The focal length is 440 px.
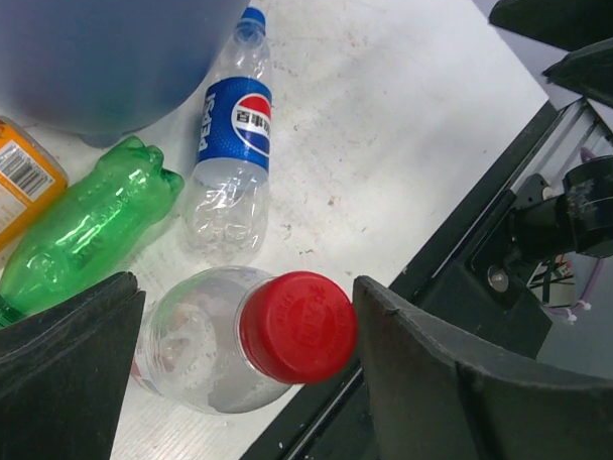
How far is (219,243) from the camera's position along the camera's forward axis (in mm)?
350

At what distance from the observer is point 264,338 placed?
116 mm

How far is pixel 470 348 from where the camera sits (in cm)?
8.8

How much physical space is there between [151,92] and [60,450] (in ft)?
0.80

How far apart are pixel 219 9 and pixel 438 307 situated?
34.2cm

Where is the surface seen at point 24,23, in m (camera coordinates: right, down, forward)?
(-0.135, -0.099, 0.195)

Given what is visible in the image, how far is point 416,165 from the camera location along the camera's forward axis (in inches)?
19.75

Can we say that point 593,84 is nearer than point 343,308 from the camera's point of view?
No

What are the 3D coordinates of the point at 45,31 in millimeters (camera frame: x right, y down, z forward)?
(-127, -97, 199)

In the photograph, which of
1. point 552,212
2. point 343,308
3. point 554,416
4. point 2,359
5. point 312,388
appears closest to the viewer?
point 554,416

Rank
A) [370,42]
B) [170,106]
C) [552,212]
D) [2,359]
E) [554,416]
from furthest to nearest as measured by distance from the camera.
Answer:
[370,42]
[552,212]
[170,106]
[2,359]
[554,416]

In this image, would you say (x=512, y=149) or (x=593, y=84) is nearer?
(x=593, y=84)

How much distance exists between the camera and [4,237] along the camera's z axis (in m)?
0.25

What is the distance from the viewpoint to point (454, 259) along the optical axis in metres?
0.48

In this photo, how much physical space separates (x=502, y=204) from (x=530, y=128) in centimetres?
16.2

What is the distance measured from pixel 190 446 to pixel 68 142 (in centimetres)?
24.9

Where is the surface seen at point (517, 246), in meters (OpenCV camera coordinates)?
(0.235, 0.019, 0.516)

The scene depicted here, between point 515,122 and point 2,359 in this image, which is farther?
point 515,122

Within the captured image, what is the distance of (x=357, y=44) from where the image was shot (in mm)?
515

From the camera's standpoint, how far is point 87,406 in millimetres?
99

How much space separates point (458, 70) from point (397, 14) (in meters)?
0.11

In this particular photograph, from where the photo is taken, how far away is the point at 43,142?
31.6 centimetres

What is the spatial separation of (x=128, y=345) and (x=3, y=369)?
65mm
